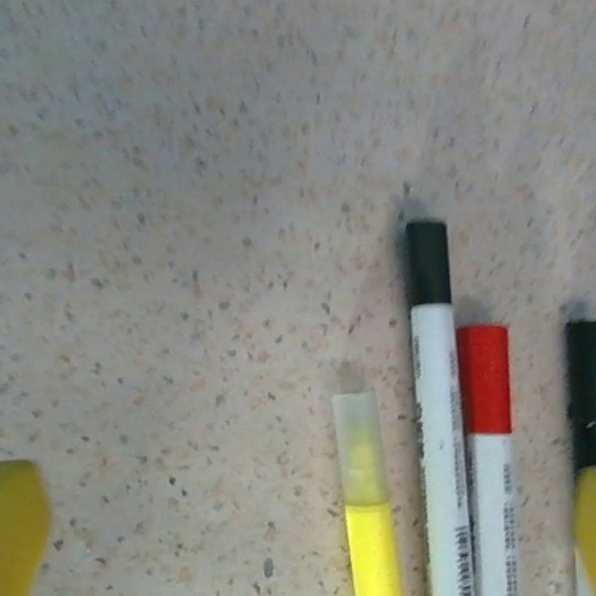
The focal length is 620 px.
The estimated length of the red cap at column 482, row 341 is 3.7 centimetres.
The span of the pale translucent cap at column 357, row 426 along its longest direction is 3.5 centimetres.
Lengthwise, the black plastic cap at column 424, row 235 comes in at around 2.9 centimetres.
The distance from the pale translucent cap at column 357, row 426 to the black plastic cap at column 424, row 235 is 7.0 centimetres.
